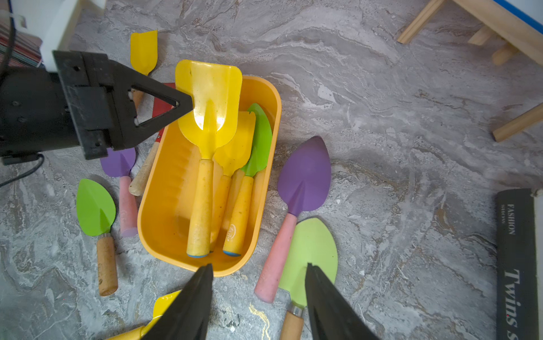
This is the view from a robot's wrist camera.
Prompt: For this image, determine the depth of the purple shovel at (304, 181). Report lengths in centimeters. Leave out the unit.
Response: 27.9

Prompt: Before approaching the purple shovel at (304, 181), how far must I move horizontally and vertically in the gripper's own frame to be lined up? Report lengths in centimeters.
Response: 6.2 right, 5.3 down

